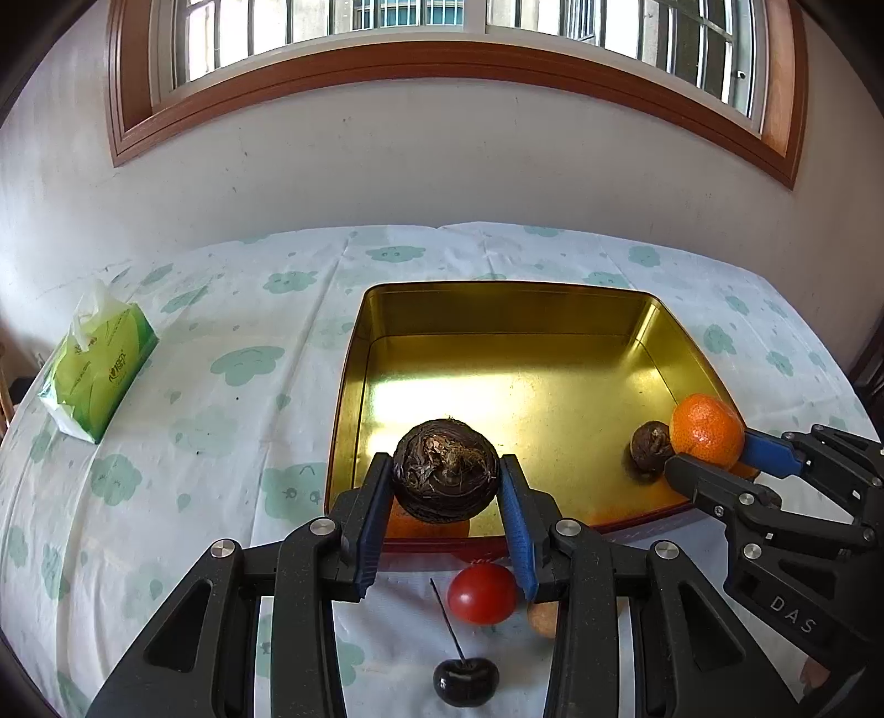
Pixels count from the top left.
Hey, the place where the tomato at pixel column 483, row 594 is: how would the dark wrinkled fruit at pixel column 446, row 472 have to move to get there, in the camera's left/right, up/down and forward/back?
Right 15 mm / down 60 mm / forward 15 mm.
Is the dark wrinkled fruit at pixel column 446, row 472 under 20 mm across? Yes or no?
No.
